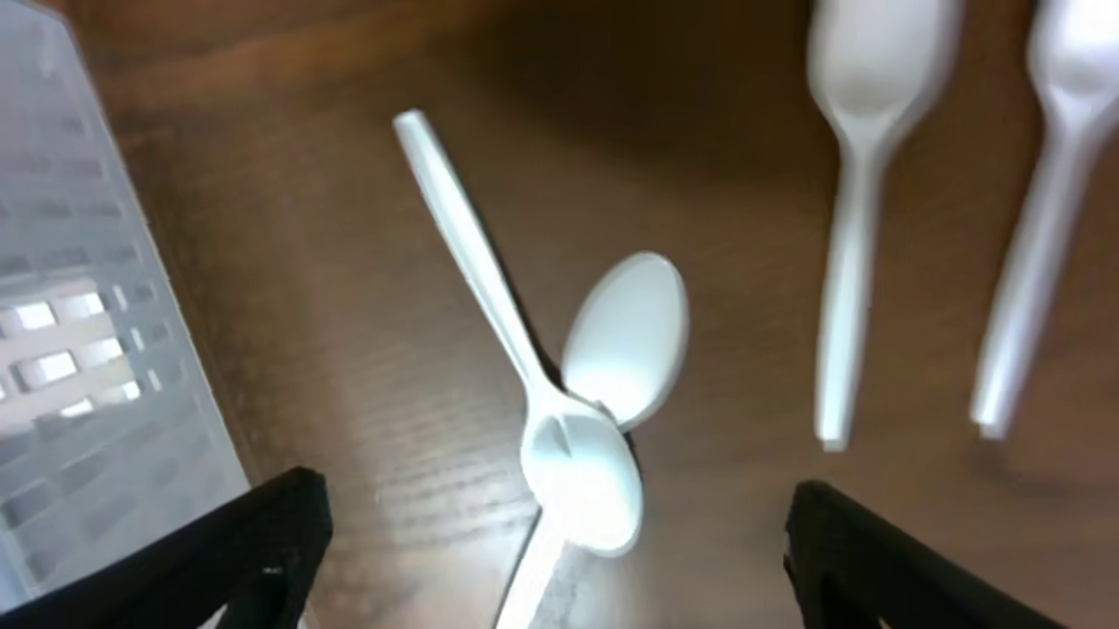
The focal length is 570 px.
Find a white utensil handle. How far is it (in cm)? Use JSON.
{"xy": [444, 194], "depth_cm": 18.9}
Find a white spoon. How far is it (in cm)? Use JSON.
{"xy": [883, 41], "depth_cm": 17.0}
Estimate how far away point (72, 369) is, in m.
0.146
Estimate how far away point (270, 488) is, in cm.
8.5
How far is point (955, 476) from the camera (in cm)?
20.7
